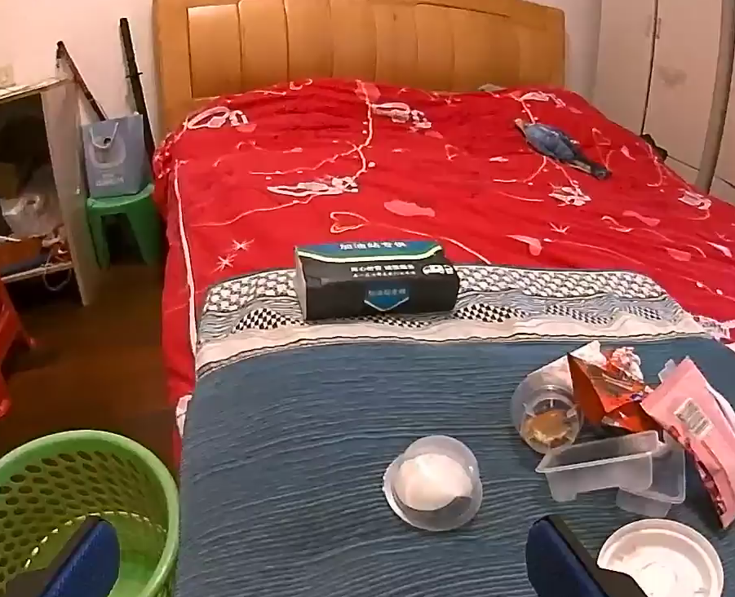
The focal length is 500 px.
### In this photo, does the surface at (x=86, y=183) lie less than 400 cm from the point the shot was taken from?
Yes

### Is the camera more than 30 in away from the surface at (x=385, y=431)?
No

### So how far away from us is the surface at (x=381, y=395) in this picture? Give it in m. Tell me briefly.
The surface at (x=381, y=395) sits 0.419 m from the camera.

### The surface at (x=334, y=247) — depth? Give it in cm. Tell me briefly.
In this image, the depth of the surface at (x=334, y=247) is roughly 57.1 cm.

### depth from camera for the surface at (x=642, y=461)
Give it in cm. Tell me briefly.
From where the picture was taken, the surface at (x=642, y=461) is about 28.0 cm away.

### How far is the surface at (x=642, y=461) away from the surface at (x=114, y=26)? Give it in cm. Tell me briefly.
The distance from the surface at (x=642, y=461) to the surface at (x=114, y=26) is 201.7 cm.

